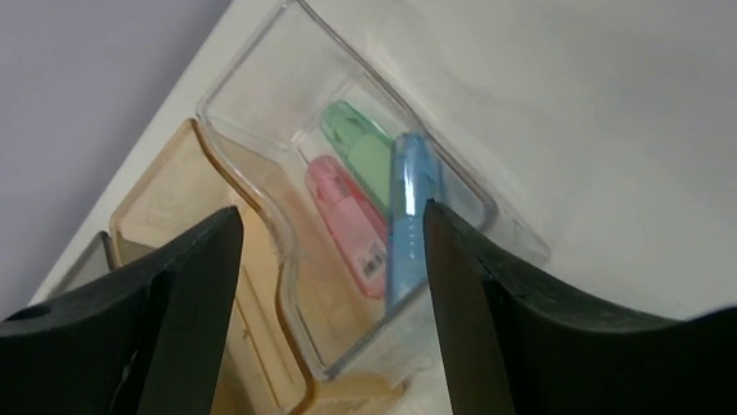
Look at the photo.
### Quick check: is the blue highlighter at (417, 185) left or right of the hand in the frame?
Right.

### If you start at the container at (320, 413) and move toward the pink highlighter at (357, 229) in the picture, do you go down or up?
Up.

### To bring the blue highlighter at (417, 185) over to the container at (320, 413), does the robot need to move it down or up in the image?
Down.

